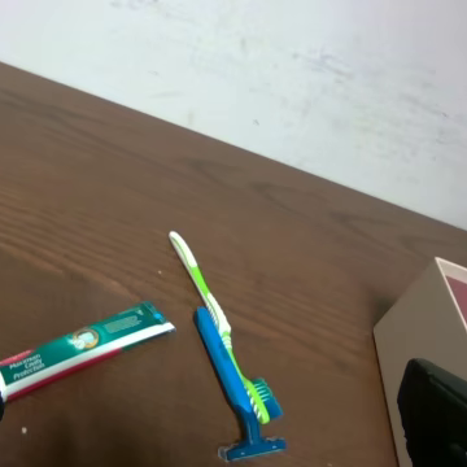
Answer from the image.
Suppose the robot spins its wrist half a turn around the camera's viewing axis. Would the toothbrush seen at (x=262, y=401) then appear left or right of the toothpaste tube seen at (x=47, y=363)?
A. right B. left
Answer:
B
Which way, left or right in the image, would the toothpaste tube seen at (x=47, y=363) be shoved if the toothbrush seen at (x=262, y=401) were pushed straight into it?
A. left B. right
Answer:
A
